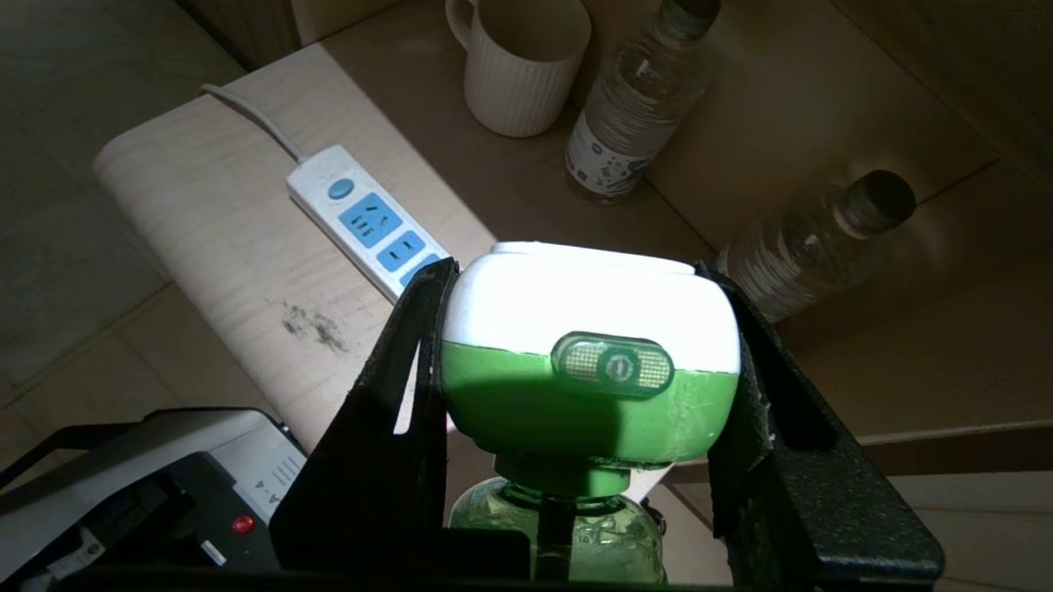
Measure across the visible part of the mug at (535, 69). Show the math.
Actual size ≈ 9.3 cm
Endpoints: (465, 69), (578, 69)
Size in pixels = 578 − 465 = 113 px
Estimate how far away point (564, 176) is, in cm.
46.1
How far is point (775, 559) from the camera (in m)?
0.067
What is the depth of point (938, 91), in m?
0.252
